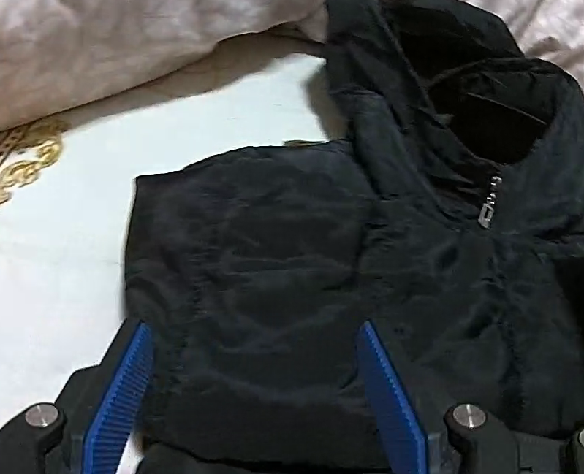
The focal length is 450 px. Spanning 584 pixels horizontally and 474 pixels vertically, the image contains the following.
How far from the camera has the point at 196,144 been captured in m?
0.346

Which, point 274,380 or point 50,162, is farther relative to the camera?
point 50,162

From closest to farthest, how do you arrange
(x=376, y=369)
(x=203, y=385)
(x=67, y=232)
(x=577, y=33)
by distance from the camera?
(x=376, y=369) < (x=203, y=385) < (x=67, y=232) < (x=577, y=33)

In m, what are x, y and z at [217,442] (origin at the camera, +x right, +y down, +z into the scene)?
(-0.031, 0.092, 0.182)

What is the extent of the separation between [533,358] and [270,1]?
0.360m

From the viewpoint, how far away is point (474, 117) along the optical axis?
0.322 meters

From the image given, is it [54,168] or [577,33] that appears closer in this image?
[54,168]

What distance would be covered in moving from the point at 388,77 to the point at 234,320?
0.794 feet

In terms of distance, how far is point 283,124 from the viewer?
0.387 meters

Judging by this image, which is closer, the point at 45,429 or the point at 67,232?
the point at 45,429

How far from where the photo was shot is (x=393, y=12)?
1.308ft

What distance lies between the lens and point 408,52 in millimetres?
418

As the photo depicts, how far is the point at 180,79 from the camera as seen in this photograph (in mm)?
392

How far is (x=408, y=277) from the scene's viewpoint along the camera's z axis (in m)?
0.242

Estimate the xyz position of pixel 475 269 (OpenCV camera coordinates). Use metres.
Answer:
(0.113, 0.021, 0.261)

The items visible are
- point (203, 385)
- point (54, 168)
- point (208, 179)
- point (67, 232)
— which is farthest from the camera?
point (54, 168)

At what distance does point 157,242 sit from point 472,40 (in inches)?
14.72

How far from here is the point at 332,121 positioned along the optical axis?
1.336 ft

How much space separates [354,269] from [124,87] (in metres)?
0.251

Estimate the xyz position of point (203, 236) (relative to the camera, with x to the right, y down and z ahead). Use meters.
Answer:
(-0.044, 0.000, 0.223)

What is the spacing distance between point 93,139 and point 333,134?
8.15 inches

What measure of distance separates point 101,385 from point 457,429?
7.1 centimetres

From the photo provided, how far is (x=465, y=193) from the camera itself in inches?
12.82
